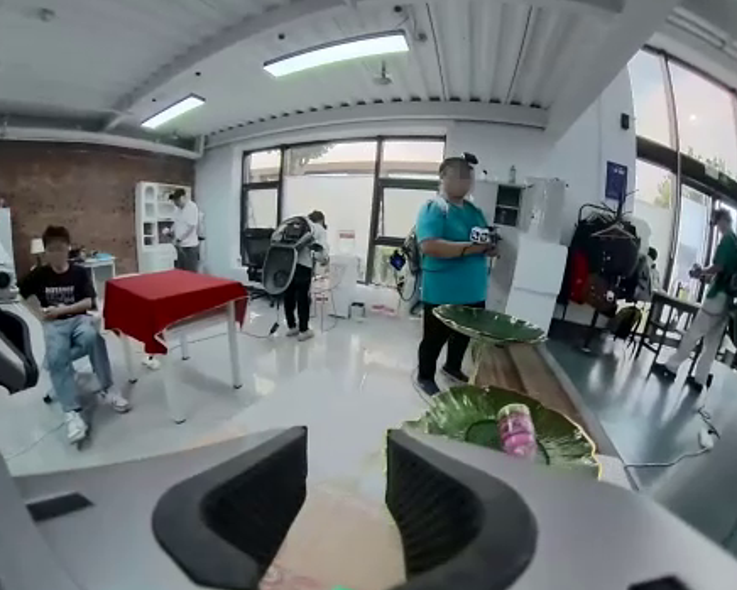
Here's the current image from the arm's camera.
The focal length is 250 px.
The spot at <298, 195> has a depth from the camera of 4.04 metres.
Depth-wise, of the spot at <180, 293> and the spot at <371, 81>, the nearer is the spot at <180, 293>.
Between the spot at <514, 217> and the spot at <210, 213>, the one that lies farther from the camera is the spot at <210, 213>.
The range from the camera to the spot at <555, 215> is 2.33 metres.
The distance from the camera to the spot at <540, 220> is 2.36 metres.
